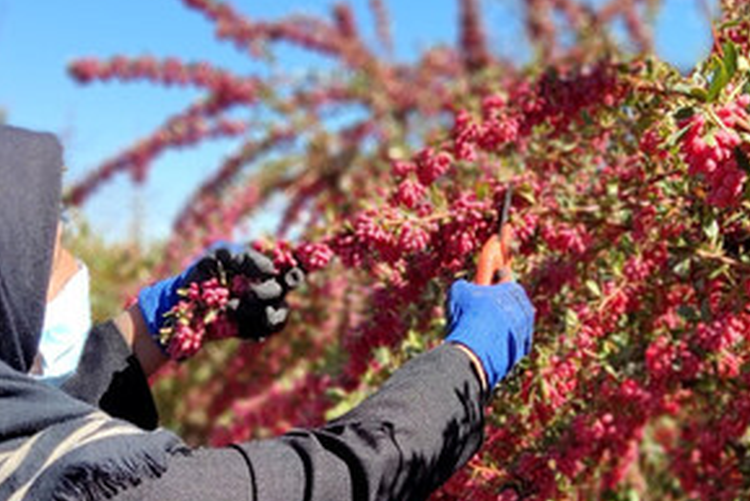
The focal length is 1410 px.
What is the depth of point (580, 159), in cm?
162.4
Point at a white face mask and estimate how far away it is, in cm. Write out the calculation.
Location: (66, 330)
Edges: (50, 380), (84, 263)
Size in pixels = √((84 − 50)² + (380 − 263)²) = 122 px
Physical size ≈ 10.8 cm
Distance = focal length × physical size / size in pixels = 1410 × 10.8 / 122 = 124.8 cm
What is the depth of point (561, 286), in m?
1.495
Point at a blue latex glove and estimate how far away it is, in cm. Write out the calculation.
Location: (245, 307)
Edges: (138, 292), (297, 286)
Size in pixels = √((297 − 138)² + (292 − 286)²) = 159 px
Physical size ≈ 15.9 cm
Distance = focal length × physical size / size in pixels = 1410 × 15.9 / 159 = 141.0 cm
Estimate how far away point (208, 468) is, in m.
1.076
